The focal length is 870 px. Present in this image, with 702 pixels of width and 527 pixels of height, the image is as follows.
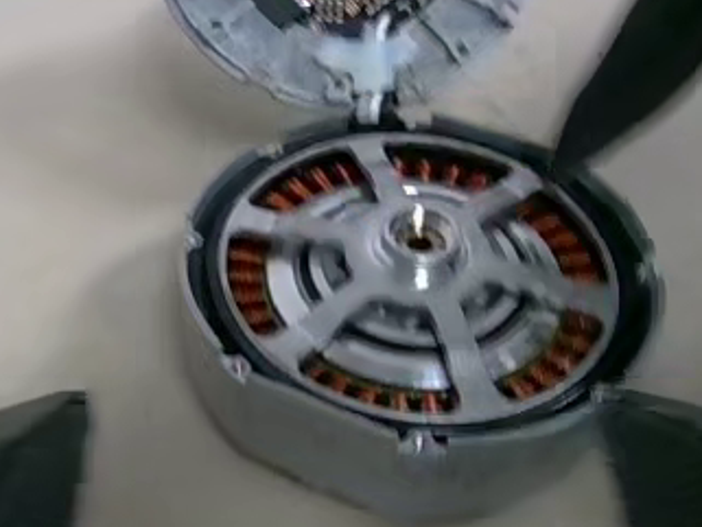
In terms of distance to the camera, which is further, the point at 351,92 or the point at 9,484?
the point at 351,92

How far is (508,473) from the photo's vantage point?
155mm

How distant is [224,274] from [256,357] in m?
0.019

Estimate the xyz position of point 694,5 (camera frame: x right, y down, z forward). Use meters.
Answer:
(0.062, -0.046, 0.166)

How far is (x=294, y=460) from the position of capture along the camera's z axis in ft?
0.521

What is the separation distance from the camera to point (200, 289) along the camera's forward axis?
162mm

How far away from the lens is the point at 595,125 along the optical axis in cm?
16.8

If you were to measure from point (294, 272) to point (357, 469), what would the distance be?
40 mm

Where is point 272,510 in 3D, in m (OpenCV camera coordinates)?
(-0.015, 0.046, 0.158)

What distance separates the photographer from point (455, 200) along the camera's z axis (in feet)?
0.603

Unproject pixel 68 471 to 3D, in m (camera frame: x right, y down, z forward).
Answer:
(-0.031, 0.023, 0.090)

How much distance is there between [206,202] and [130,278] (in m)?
0.032

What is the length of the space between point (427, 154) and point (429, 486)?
0.074 meters

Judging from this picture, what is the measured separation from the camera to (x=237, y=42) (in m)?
0.190

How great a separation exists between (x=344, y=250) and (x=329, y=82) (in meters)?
0.045

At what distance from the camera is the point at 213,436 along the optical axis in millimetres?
168

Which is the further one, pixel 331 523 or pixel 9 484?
pixel 331 523

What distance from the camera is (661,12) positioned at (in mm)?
166

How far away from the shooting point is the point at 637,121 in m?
0.171
